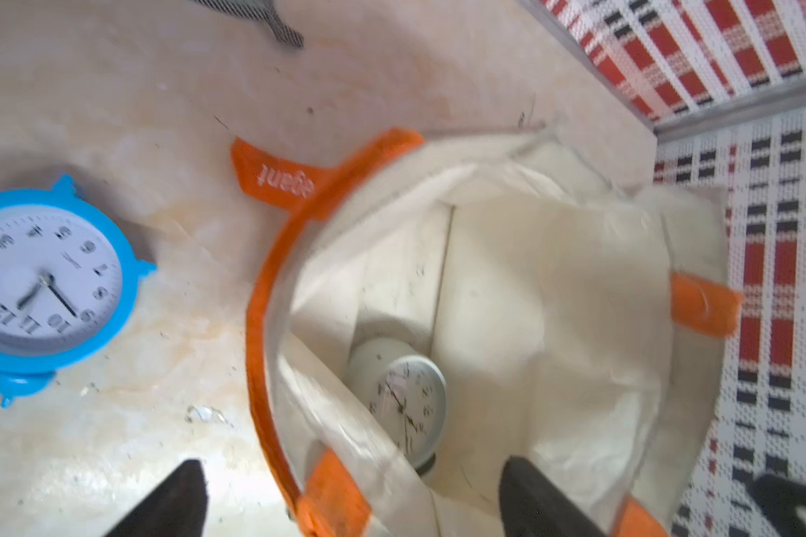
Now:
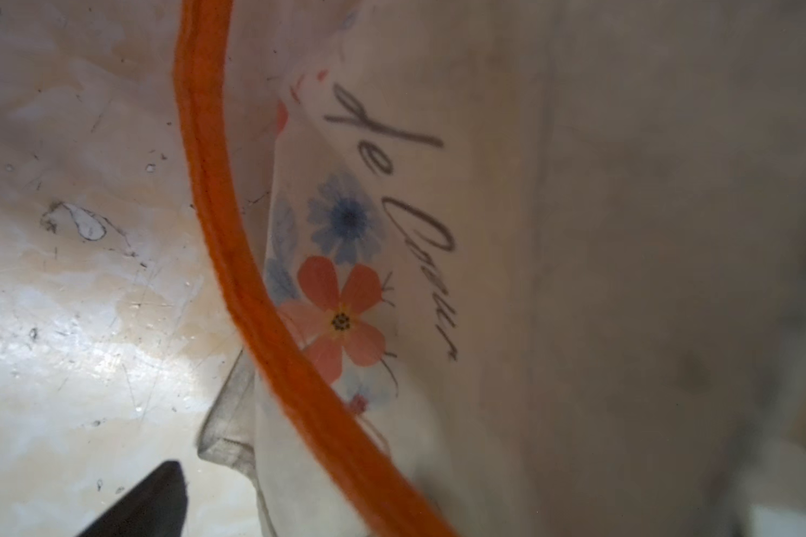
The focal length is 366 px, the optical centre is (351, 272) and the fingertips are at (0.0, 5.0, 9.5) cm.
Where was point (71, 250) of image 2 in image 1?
[199, 428]
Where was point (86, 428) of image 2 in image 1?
[215, 524]
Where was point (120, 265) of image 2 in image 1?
[221, 428]
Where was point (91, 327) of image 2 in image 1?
[211, 465]
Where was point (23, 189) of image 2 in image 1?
[176, 406]
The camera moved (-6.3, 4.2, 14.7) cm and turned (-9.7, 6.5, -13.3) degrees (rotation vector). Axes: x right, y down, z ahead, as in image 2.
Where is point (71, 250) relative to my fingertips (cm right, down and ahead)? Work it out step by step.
Same point in image 1: (199, 428)
Lens distortion: small, but non-square pixels can throw off triangulation
Estimated depth ≈ 15.0 cm
Right of the camera = (x - centre x) · depth / focal length = (71 - 351) · 15.0 / 366 = -11.5 cm
Down from the camera = (y - centre y) · depth / focal length = (250 - 272) · 15.0 / 366 = -0.9 cm
From the fingertips = (right, down, depth) - fingertips = (-11.5, -0.9, 15.0) - (0.0, 5.0, 9.5) = (-11.5, -5.9, 5.5) cm
Between the fingers? no
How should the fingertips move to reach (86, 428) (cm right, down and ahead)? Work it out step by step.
Same point in image 1: (215, 524)
Lens distortion: small, but non-square pixels can throw off triangulation
Estimated depth ≈ 16.9 cm
Right of the camera ≈ -12.3 cm
Down from the camera ≈ 6.8 cm
From the fingertips = (right, down, depth) - fingertips = (-12.3, 6.8, 16.9) - (0.0, 5.0, 9.5) = (-12.3, 1.8, 7.4) cm
Between the fingers? no
